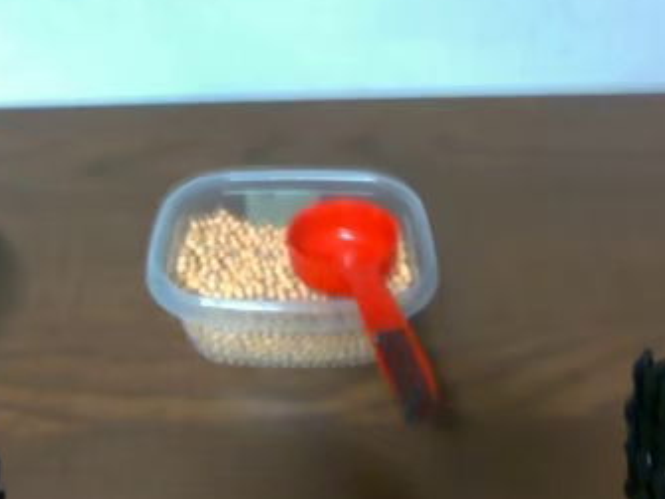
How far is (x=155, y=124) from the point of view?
0.575 meters

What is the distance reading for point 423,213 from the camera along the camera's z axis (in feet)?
1.257

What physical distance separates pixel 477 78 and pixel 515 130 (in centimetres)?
6.8

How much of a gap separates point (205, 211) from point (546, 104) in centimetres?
37.6

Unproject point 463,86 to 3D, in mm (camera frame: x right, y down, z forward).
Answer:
(125, -157, 621)

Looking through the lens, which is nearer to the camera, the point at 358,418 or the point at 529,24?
the point at 358,418

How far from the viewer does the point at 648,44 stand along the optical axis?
61.0cm

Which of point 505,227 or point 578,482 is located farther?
point 505,227

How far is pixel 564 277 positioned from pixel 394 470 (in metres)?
0.192

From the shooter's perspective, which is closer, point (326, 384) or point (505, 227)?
point (326, 384)

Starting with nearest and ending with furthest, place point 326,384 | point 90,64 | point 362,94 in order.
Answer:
point 326,384 < point 90,64 < point 362,94

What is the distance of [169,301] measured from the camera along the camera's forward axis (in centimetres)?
33.4

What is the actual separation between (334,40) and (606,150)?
0.256 m

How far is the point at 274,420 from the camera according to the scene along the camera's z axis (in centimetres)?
36.3

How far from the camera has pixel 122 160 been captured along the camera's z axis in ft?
1.755

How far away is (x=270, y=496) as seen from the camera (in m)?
0.332

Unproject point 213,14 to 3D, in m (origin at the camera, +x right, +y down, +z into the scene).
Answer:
(-0.105, -0.206, 0.550)

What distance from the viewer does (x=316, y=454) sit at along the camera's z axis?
350 millimetres

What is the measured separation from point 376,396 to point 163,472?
12.4cm

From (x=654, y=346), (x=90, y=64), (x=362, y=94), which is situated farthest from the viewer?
(x=362, y=94)

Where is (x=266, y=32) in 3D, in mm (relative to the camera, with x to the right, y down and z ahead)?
(-59, -195, 566)

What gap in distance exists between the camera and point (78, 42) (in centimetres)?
55.4

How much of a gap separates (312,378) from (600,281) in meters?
0.212
